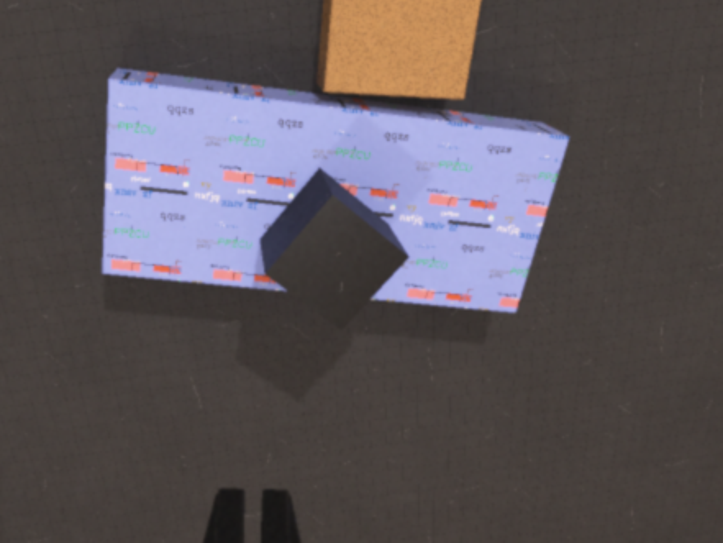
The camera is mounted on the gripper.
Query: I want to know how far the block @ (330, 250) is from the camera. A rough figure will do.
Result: approximately 347 mm
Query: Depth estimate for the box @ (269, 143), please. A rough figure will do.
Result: approximately 372 mm
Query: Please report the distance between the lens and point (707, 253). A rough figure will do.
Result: approximately 485 mm
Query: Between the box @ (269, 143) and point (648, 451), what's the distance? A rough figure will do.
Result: approximately 355 mm
